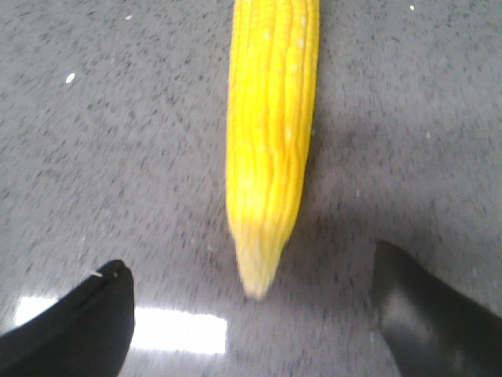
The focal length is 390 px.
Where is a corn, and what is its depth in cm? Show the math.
Pixel: (274, 50)
Opposite edges: (227, 145), (307, 150)
Size in the image = √((307 - 227)² + (150 - 145)²) = 80 px
Actual size ≈ 4.5 cm
Distance = focal length × actual size / size in the image = 390 × 4.5 / 80 = 21.9 cm
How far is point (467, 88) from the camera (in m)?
0.256
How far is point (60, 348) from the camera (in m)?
0.076
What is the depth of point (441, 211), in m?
0.242
